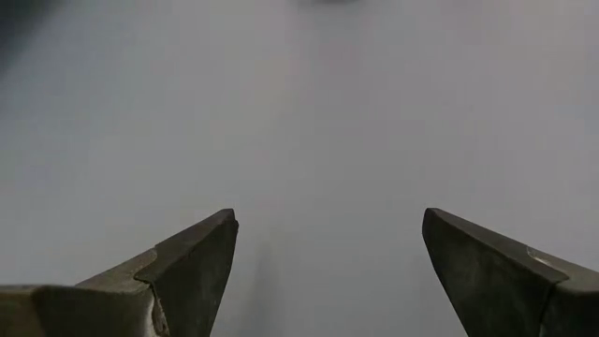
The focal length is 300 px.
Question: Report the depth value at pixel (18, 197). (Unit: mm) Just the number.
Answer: 153

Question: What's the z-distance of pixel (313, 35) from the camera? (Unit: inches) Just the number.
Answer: 8.6

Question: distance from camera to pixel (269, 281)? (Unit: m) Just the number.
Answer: 0.140

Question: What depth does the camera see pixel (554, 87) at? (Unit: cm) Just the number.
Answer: 20.4

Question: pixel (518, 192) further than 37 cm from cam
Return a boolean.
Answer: False

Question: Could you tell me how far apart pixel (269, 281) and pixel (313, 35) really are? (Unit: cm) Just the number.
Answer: 17.0

